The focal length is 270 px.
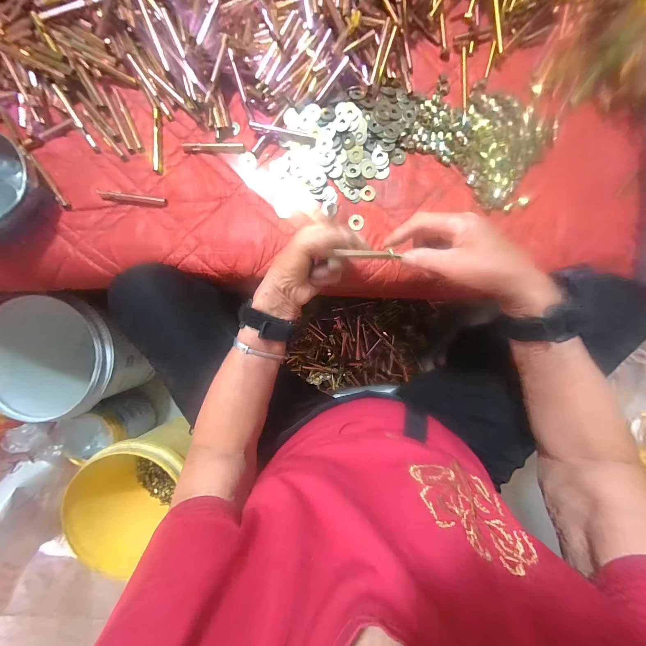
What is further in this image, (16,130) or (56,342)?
(56,342)

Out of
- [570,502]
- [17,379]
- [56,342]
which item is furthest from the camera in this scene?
[56,342]

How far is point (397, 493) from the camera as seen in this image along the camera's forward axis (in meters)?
0.24

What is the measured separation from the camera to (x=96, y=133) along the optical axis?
38.2cm

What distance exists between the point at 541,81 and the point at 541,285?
1.170ft

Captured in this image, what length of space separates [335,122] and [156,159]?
0.845 ft

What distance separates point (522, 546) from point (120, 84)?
0.70 metres

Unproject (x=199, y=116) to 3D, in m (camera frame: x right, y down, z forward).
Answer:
(-0.176, -0.293, 0.388)

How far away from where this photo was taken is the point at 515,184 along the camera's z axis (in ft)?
1.24

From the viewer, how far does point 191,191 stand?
0.39 meters

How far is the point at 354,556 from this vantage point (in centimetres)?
19.5

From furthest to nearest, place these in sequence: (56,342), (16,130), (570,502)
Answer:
1. (56,342)
2. (16,130)
3. (570,502)

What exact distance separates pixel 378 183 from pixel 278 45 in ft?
0.72

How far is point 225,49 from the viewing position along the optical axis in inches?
14.01

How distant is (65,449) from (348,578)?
0.89 meters

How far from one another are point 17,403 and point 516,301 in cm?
97.4

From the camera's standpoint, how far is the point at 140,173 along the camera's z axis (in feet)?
1.28

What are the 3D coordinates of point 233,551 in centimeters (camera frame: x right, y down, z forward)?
(-6.6, 16.9, 20.1)

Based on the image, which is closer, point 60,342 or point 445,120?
point 445,120

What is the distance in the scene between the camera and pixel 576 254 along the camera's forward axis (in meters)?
0.37

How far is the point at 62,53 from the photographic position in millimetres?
362

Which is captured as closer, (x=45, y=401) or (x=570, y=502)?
(x=570, y=502)

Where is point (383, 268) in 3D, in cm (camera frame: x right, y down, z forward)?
(8.5, -7.7, 38.5)
